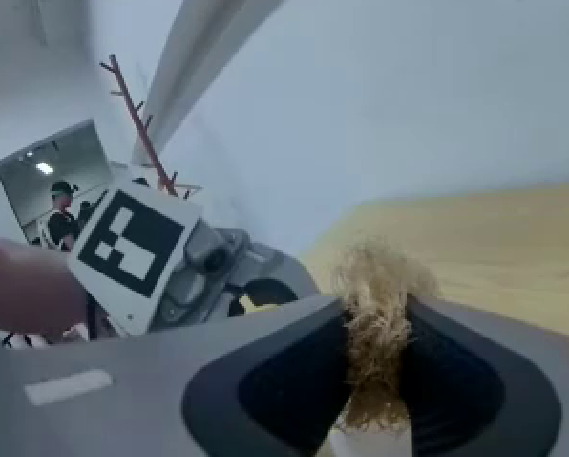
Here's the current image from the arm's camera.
**Question:** What's the z-distance of pixel (x=350, y=402) from the camera in metres? Answer in a sentence.
**Answer:** The range from the camera to pixel (x=350, y=402) is 0.110 m.

**Question:** What's the z-distance of the scrubber located at (x=379, y=312) from the camera in metres? Answer in a sentence.
**Answer:** The range from the camera to the scrubber located at (x=379, y=312) is 0.099 m.

**Question:** What's the z-distance of pixel (x=277, y=65) from the camera in metres? Answer in a sentence.
**Answer:** The range from the camera to pixel (x=277, y=65) is 0.739 m.

**Question:** What's the z-distance of pixel (x=358, y=102) from the camera in metres? Answer in a sentence.
**Answer:** The range from the camera to pixel (x=358, y=102) is 0.602 m.

